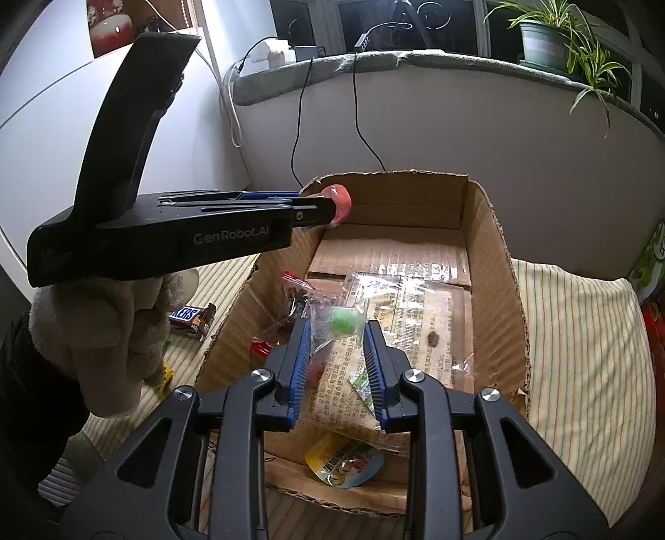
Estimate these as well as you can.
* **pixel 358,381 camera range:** 13.0 centimeters
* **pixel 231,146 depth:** 61.8 centimeters
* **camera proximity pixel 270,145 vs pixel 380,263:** pixel 380,263
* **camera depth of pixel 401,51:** 33.2 centimeters
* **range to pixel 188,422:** 5.2 centimeters
